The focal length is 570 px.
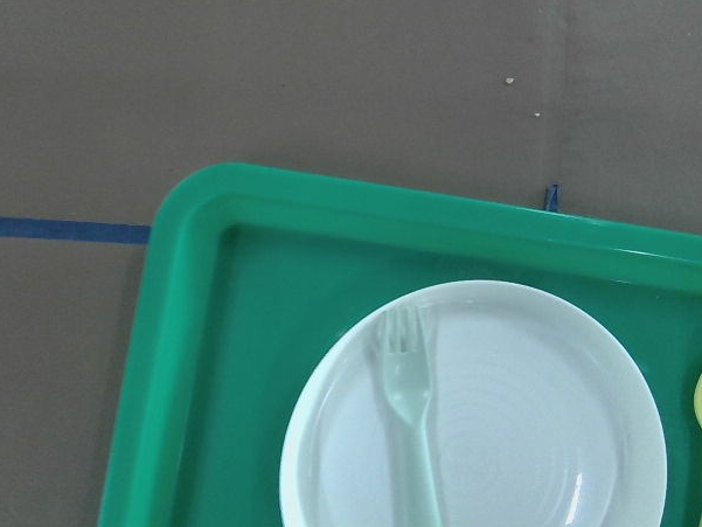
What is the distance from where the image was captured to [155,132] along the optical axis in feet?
0.95

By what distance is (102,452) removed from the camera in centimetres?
28.7

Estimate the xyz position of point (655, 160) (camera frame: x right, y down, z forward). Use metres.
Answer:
(0.157, -0.053, 0.281)

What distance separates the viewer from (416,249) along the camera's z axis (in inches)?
10.82

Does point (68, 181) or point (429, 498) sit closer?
point (429, 498)

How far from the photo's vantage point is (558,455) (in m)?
0.26

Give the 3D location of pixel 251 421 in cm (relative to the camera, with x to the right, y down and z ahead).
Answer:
(-4.7, 7.5, 27.6)

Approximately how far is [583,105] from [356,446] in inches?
8.01

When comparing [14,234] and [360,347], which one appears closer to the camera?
[360,347]

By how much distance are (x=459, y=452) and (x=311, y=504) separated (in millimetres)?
71

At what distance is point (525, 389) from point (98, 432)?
206mm

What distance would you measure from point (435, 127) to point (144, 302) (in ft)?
0.52

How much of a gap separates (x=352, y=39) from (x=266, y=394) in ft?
0.59

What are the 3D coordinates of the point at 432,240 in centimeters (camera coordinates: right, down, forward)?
(3.8, -1.1, 26.2)

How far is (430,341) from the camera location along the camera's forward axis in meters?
0.26

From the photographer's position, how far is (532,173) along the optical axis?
0.28 metres

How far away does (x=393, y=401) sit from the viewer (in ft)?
0.86

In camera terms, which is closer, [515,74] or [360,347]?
[360,347]

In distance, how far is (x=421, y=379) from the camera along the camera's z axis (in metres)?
0.26

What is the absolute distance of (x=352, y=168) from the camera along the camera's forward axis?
284 mm
